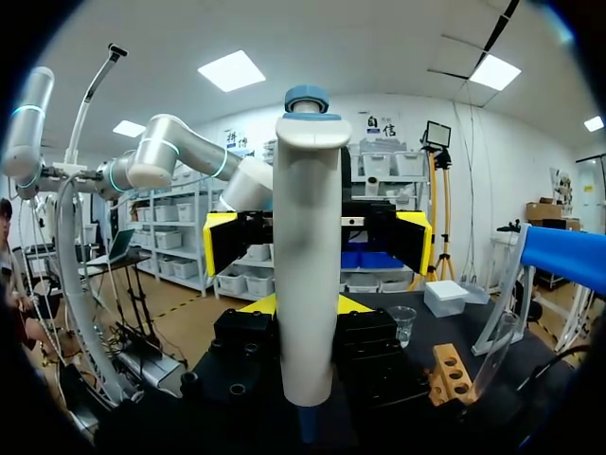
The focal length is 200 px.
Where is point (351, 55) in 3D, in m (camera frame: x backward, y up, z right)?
(-1.481, 1.689, 0.459)

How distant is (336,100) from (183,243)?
321.9 centimetres

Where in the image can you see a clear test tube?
(494, 350)

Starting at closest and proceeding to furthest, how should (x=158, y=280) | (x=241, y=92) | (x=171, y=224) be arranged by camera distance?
(x=241, y=92), (x=171, y=224), (x=158, y=280)

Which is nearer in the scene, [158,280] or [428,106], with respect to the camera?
[428,106]

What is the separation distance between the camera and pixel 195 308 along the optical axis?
1.860 metres

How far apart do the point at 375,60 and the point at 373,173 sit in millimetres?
1277

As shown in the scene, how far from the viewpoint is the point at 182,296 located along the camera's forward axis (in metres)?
2.116

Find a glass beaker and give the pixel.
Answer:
[402,323]

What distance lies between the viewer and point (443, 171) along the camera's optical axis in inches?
64.95

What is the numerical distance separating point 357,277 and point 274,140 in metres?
1.691

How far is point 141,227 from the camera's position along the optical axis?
2.978m

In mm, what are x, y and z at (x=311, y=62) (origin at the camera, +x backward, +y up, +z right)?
(-1629, 1686, 45)

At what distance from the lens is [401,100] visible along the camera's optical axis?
2.078 meters

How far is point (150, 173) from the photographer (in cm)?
35.0

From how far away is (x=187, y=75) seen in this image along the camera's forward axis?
154.2 centimetres

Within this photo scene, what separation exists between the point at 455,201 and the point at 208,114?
376.1 centimetres

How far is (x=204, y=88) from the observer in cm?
189.4

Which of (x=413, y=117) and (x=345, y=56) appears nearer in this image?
(x=345, y=56)

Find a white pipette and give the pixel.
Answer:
(305, 246)

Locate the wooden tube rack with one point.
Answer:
[452, 374]
